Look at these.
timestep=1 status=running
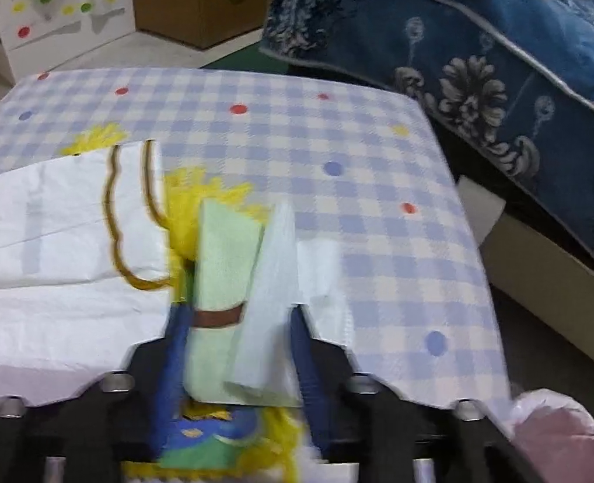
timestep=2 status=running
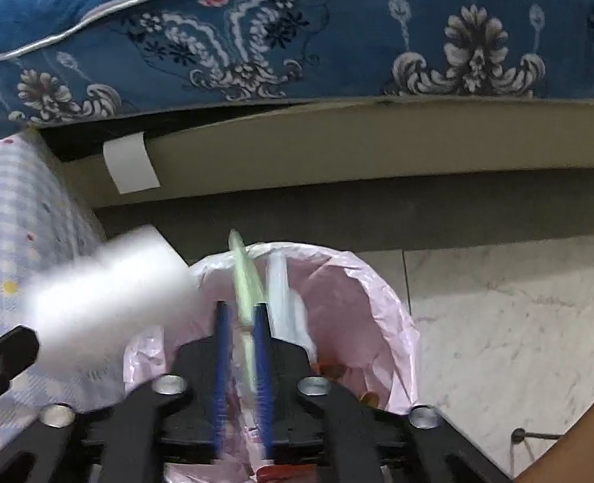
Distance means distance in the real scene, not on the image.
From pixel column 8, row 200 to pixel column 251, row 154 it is 0.362 m.
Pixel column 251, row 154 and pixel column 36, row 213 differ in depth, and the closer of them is pixel column 36, row 213.
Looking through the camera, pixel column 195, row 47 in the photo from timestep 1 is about 1.236 m away.
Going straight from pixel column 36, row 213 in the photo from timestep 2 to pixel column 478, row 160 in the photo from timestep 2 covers 0.664 m.
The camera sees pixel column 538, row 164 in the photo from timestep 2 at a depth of 0.553 m.
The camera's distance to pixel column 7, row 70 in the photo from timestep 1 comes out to 0.949 m.
